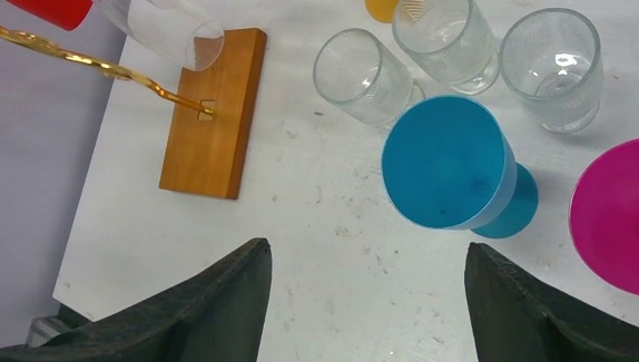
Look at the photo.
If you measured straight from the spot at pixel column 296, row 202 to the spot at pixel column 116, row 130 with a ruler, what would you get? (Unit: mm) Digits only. 356
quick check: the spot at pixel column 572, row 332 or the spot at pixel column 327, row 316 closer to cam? spot at pixel column 572, row 332
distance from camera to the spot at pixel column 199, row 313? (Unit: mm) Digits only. 92
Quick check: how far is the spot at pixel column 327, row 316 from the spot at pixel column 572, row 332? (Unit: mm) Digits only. 452
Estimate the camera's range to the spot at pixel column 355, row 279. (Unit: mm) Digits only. 497
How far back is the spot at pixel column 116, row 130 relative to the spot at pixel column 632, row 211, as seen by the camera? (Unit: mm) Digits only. 453
